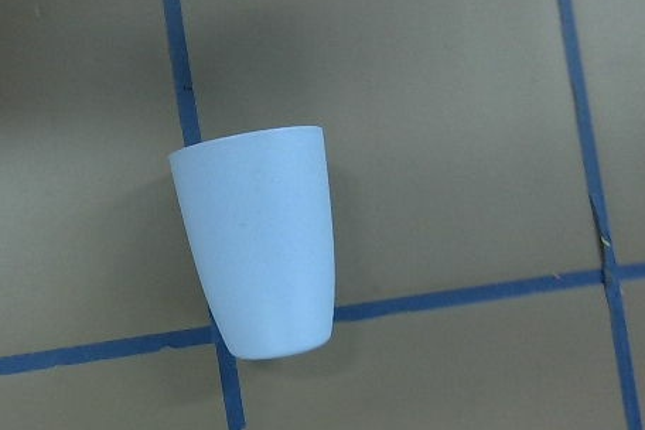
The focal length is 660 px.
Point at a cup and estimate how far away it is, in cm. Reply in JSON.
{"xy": [252, 191], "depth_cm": 29.5}
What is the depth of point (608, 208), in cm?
39.7
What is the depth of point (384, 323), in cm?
37.7
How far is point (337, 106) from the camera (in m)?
0.38
